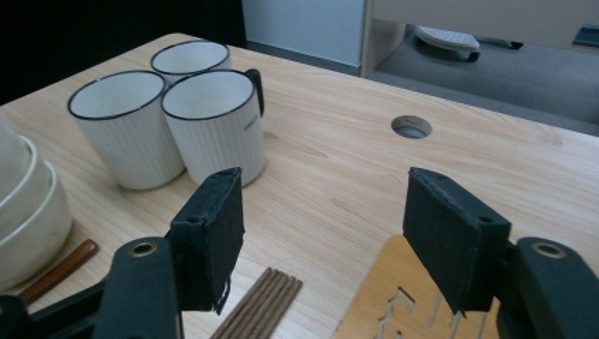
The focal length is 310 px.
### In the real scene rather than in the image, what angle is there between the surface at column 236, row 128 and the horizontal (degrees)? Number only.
88

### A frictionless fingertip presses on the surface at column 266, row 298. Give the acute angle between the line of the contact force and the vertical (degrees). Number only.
2

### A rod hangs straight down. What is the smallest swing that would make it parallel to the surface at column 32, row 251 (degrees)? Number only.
16

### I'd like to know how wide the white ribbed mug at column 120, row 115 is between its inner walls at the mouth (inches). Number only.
3.2

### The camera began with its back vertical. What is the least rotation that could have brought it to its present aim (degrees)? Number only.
44

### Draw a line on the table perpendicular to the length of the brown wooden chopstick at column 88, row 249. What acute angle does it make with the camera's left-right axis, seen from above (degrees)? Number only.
38

